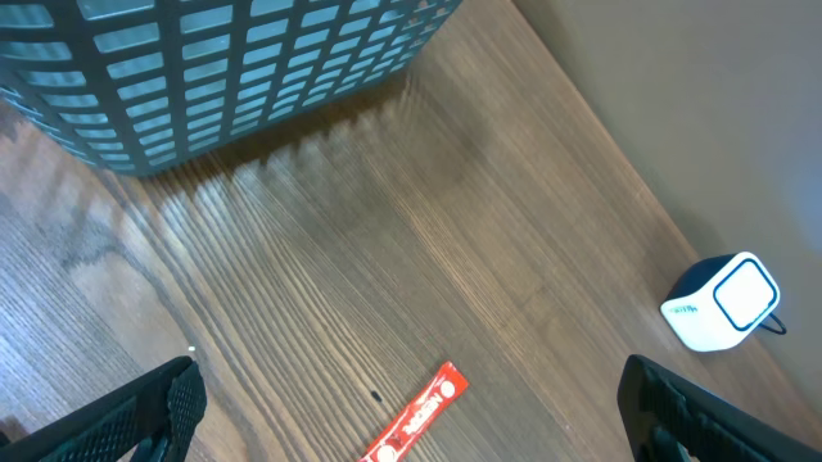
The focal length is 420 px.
<question>Operator check: the red packet near column 389, row 440 left or right of TCP? Return JSON.</question>
<answer>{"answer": "left"}</answer>
<question>Along the direction of approach, how far does the red packet near column 389, row 440 lie ahead of the tips (cm)? Return JSON.</question>
<answer>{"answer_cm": 18.8}</answer>
